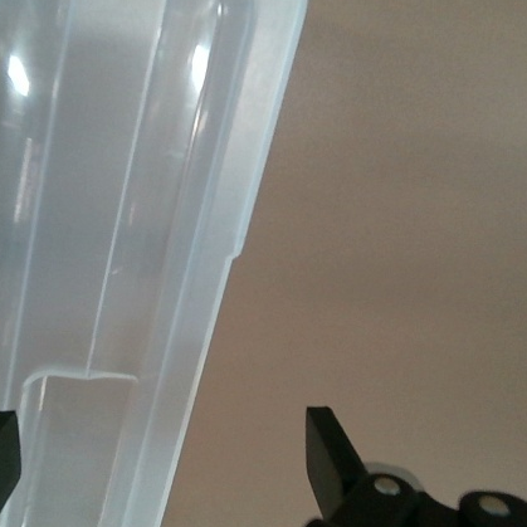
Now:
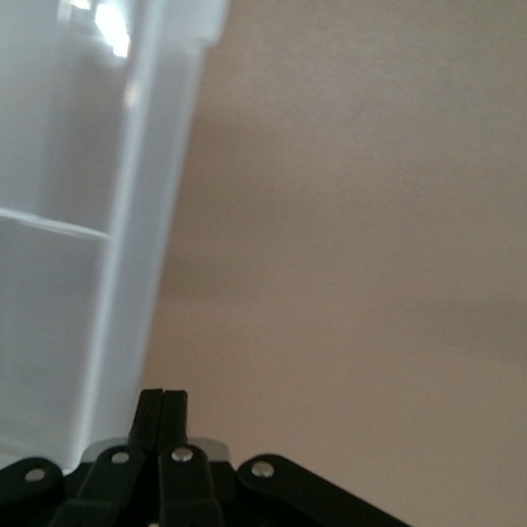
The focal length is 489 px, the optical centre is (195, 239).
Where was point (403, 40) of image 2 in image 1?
[309, 130]
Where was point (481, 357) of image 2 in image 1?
[365, 373]
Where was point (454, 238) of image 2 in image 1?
[346, 284]
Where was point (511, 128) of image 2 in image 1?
[387, 199]
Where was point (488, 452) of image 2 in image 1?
[370, 443]
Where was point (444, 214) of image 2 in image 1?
[339, 266]
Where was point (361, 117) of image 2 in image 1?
[276, 191]
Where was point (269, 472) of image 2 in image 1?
on the gripper
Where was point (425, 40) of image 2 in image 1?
[326, 131]
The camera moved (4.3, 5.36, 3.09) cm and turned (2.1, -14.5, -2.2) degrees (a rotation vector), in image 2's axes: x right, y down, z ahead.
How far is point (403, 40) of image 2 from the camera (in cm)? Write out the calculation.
In image 1: (309, 130)
Lens distortion: small
Without the rotation = (309, 130) rotated by (-2.1, 14.5, 2.2) degrees = (454, 146)
Parallax in y = 146 - 40 = 106 px
Pixels from centre = 146 - 239 = -93 px
Depth = (focal length × move down - pixels from centre × move ahead) / parallax = (489 × 5.36 - (-93) × 3.09) / 106 = (2621.04 - (-287.37)) / 106 = 2908.41 / 106 = 27.4 cm
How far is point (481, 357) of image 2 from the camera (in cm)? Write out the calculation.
In image 1: (365, 373)
Lens distortion: small
Without the rotation = (365, 373) rotated by (-2.1, 14.5, 2.2) degrees = (517, 422)
Parallax in y = 422 - 357 = 65 px
Pixels from centre = 422 - 239 = 183 px
Depth = (focal length × move down - pixels from centre × move ahead) / parallax = (489 × 5.36 - 183 × 3.09) / 65 = (2621.04 - 565.47) / 65 = 2055.57 / 65 = 31.6 cm
